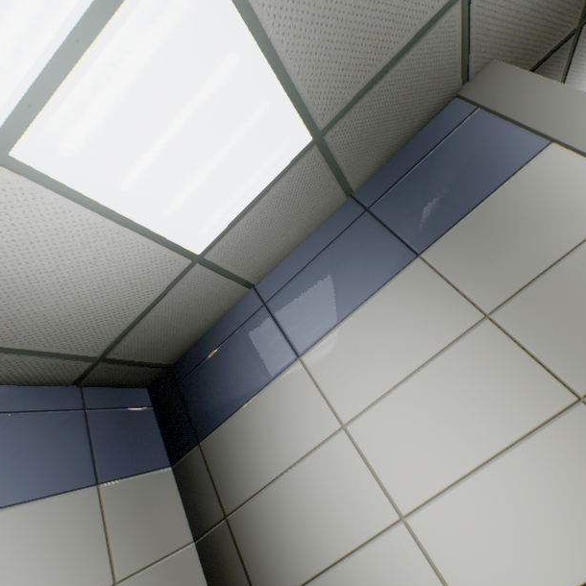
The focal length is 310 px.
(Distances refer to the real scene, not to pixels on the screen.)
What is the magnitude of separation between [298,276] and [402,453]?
4.16 ft

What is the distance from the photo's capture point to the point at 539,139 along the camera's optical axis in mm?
1752

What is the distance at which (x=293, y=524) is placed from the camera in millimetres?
1794

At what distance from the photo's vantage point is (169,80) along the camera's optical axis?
1.17 metres

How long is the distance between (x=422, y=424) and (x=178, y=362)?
1.89 metres

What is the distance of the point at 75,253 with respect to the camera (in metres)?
1.46

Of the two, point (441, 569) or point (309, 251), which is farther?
point (309, 251)

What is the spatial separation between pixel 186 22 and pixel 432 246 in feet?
5.26

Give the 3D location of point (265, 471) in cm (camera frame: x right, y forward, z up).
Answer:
(-17, 196, -113)

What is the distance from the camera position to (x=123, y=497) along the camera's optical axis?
74.8 inches

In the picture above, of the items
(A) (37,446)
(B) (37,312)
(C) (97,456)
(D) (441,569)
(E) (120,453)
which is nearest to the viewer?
(D) (441,569)

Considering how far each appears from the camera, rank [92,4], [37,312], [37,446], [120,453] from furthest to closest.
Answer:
1. [120,453]
2. [37,446]
3. [37,312]
4. [92,4]

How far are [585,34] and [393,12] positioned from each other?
2.03 meters

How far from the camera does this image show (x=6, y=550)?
1371mm

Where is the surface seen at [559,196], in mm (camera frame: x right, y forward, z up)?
(1407, 1630, 511)

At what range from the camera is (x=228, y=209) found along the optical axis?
1748mm

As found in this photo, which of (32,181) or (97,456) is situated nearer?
(32,181)

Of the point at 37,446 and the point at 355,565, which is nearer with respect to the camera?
the point at 355,565

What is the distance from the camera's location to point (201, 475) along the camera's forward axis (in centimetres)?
216

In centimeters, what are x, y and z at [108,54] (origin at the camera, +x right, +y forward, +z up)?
(-63, 103, 81)

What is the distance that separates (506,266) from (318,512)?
171 centimetres

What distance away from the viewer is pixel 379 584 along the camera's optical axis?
1532 mm

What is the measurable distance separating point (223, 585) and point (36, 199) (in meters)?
2.33
